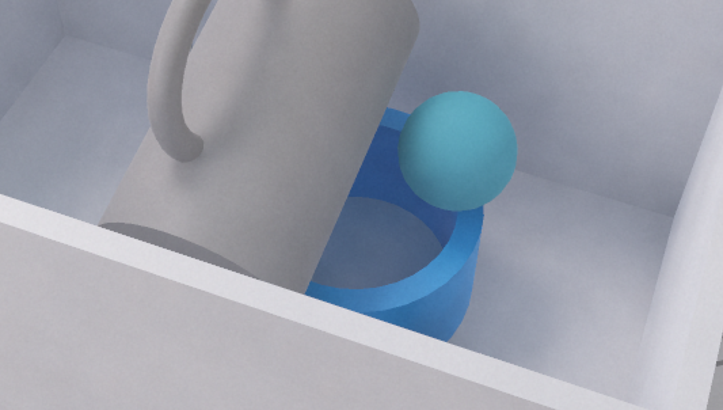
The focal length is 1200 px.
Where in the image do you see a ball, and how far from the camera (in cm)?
[457,151], 40.5 cm

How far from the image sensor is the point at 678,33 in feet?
1.37

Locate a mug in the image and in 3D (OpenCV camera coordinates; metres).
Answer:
(263, 103), at (-0.030, -0.031, 0.371)

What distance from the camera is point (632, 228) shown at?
49.3 cm

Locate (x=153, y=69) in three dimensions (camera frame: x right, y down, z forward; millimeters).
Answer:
(-60, -39, 345)

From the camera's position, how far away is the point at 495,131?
1.346 feet

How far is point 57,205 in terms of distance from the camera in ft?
1.63

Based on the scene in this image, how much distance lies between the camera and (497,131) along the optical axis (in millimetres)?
411

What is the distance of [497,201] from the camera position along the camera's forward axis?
0.50 metres

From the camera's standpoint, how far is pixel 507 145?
0.41 m

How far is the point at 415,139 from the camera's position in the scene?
0.41 m
